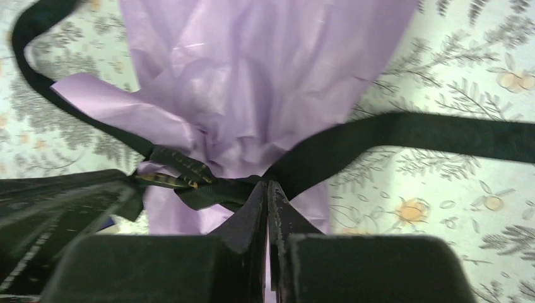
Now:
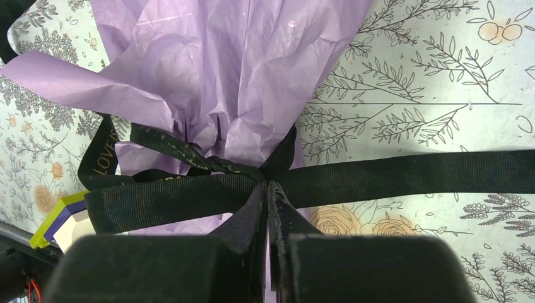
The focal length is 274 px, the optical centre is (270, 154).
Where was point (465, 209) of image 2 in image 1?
[484, 239]
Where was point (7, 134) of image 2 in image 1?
[17, 150]
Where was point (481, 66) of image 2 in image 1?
[500, 111]
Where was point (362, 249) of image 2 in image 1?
on the gripper
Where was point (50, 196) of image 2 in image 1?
hidden
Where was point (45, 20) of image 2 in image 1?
[69, 42]
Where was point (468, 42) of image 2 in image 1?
[488, 88]
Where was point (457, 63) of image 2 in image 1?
[478, 106]
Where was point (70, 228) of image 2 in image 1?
hidden
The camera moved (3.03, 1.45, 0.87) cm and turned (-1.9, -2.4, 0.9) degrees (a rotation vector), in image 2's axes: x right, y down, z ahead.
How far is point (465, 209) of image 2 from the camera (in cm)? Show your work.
Same point in image 1: (484, 239)
Lens distortion: small
With the camera's turn undone = (484, 239) rotated by (1.9, 2.4, -0.9) degrees = (502, 228)
Disparity in x = 502 - 465 = 37 px
Pixels from centre = 502 - 270 = 232 px
Depth = (focal length · move right - pixels from centre · move ahead) / disparity = (274 · 3.03 - 232 · 0.87) / 37 = (830.22 - 201.84) / 37 = 628.38 / 37 = 17.0 cm
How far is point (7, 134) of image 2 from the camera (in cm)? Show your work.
Same point in image 1: (17, 150)
Lens distortion: small
With the camera's turn undone = (17, 150) rotated by (1.9, 2.4, -0.9) degrees = (37, 145)
Disparity in x = 37 - 7 = 30 px
Pixels from centre = 37 - 270 = -233 px
Depth = (focal length · move right - pixels from centre · move ahead) / disparity = (274 · 3.03 - (-233) · 0.87) / 30 = (830.22 - (-202.71)) / 30 = 1032.93 / 30 = 34.4 cm
